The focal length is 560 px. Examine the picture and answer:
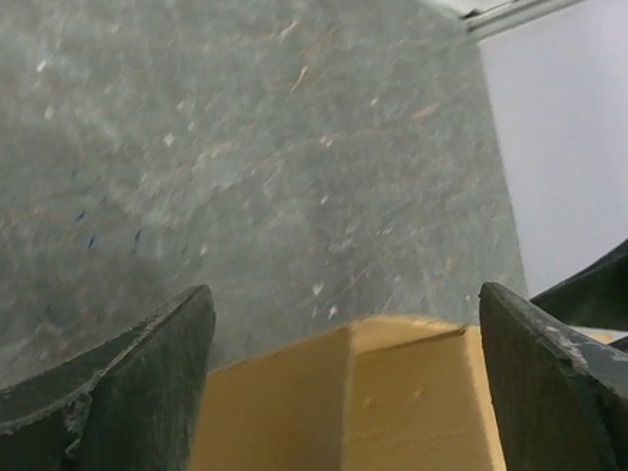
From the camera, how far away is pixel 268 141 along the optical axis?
0.414m

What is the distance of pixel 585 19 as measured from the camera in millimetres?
798

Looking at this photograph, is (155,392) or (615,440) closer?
(615,440)

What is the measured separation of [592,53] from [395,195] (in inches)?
18.51

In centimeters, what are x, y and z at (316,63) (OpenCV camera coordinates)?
(0.2, -14.9, 48.2)

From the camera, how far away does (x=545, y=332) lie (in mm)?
103

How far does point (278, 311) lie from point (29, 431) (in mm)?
324

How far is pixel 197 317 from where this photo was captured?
0.451 feet

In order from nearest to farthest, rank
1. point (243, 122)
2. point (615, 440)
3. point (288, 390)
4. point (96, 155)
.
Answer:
1. point (615, 440)
2. point (288, 390)
3. point (96, 155)
4. point (243, 122)

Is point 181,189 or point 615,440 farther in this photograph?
point 181,189

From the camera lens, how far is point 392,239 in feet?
1.746

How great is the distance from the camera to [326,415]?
16.0 centimetres

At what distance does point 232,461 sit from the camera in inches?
6.95

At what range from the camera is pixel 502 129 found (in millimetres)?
877

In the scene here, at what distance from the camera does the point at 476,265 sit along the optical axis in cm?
68.9

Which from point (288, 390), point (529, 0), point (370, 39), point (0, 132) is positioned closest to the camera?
point (288, 390)

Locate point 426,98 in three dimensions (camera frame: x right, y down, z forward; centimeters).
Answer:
(13.4, -16.4, 65.6)

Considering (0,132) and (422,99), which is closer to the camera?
(0,132)

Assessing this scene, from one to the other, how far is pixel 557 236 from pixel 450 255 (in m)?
0.296

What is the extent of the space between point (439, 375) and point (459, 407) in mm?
13

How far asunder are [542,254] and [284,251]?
0.583m

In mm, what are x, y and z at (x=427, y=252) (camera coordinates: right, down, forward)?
(121, 18, 588)

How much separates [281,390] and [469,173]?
603 millimetres
